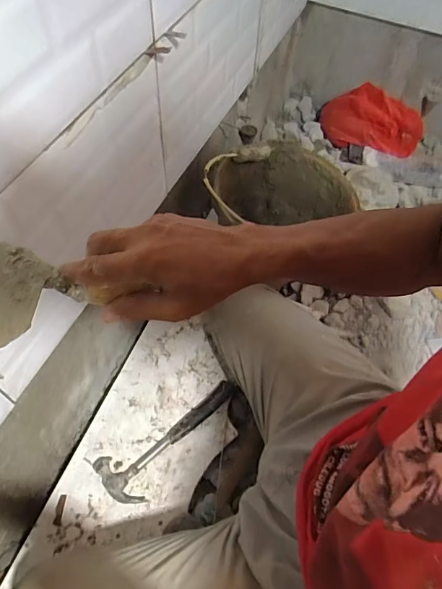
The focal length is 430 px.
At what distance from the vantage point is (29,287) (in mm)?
307

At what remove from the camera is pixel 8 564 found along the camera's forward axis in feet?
2.219

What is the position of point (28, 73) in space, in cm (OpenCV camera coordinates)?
(-16.2, -18.5, 36.1)

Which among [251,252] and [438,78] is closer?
[251,252]

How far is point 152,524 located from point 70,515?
0.426ft

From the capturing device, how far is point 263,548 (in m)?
0.481

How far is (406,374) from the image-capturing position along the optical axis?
91.3 cm

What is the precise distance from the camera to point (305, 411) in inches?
23.35

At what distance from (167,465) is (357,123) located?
1078 millimetres

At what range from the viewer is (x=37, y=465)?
685 millimetres

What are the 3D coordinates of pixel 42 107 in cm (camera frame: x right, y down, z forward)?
(-16.2, -17.0, 39.0)

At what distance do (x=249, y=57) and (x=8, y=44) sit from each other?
696 mm

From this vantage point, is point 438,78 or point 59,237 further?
point 438,78

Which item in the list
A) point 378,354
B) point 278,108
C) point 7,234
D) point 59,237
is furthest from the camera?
point 278,108

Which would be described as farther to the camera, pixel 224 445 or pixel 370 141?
pixel 370 141

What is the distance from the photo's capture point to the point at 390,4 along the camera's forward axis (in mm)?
1102

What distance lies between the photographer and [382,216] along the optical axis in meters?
0.417

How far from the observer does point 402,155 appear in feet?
4.139

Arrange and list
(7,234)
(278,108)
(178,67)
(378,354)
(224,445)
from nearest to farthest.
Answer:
(7,234), (178,67), (224,445), (378,354), (278,108)

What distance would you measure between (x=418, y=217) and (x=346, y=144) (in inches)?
39.50

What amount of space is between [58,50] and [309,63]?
112.2 centimetres

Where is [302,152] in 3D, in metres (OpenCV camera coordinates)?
(0.167, -0.290, 0.879)

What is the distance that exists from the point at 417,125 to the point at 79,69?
109.0 cm
